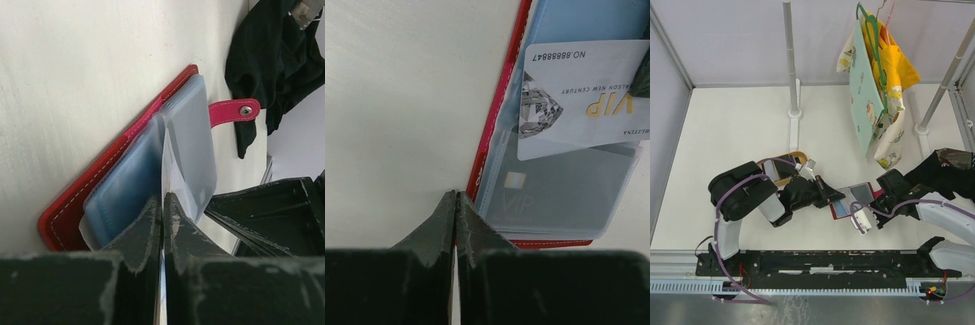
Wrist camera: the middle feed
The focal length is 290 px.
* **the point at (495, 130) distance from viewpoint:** 13.9 cm
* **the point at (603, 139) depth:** 15.9 cm
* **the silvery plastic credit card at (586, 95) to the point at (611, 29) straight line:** 3.2 cm
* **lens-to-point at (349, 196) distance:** 12.8 cm
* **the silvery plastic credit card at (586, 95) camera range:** 14.2 cm
